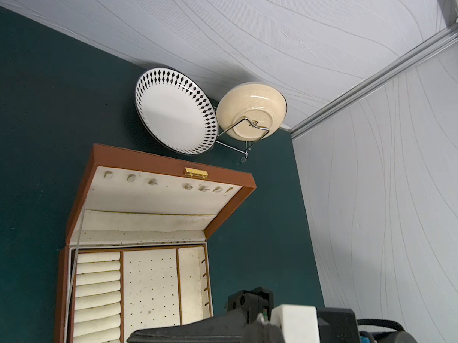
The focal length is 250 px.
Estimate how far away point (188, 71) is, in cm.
64.9
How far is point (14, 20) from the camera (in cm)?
43.5
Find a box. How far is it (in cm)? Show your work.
Pixel: (152, 203)
Edges: (61, 251), (211, 303)
Apparent span = √((211 - 61)² + (303 - 251)²) = 159 px
Actual span ≈ 24.6 cm
Distance from the camera = focal length · actual span / apparent span = 250 · 24.6 / 159 = 38.7 cm
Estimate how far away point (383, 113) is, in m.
0.774
